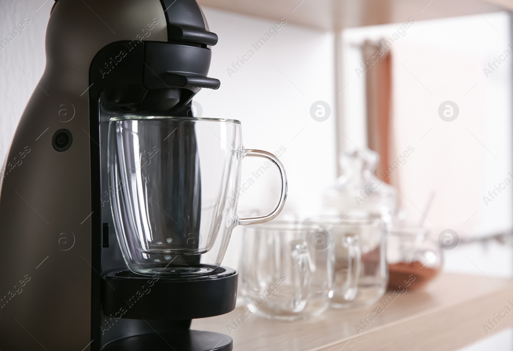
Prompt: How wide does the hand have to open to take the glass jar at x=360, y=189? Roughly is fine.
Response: Just about 90 mm.

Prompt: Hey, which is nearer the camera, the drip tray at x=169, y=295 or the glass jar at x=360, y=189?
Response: The drip tray is in front.

